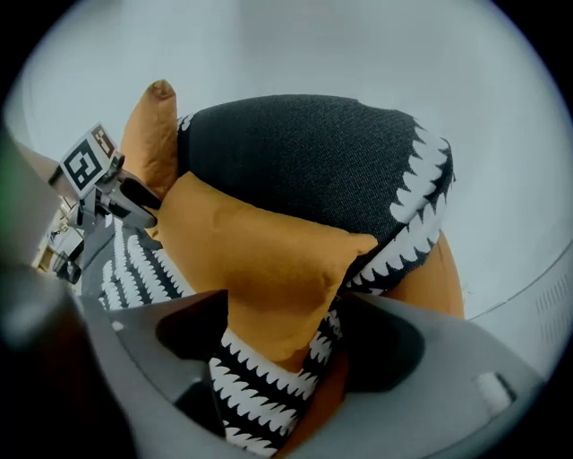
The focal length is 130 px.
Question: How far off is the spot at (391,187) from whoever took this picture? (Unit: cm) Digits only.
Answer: 11.8

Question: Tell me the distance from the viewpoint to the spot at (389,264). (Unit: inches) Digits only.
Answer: 5.1

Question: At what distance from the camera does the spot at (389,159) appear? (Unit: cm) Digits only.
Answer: 11.0

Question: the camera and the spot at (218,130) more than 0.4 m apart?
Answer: nope

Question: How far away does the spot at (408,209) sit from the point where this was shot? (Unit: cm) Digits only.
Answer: 11.6

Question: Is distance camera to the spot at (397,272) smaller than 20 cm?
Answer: yep

